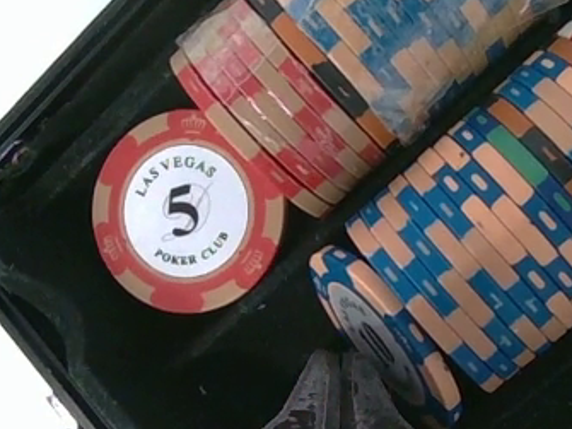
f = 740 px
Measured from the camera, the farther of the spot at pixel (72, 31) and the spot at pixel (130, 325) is the spot at pixel (72, 31).
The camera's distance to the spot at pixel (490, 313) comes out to 11.1 centimetres.
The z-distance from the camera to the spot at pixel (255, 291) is 14.4 centimetres.
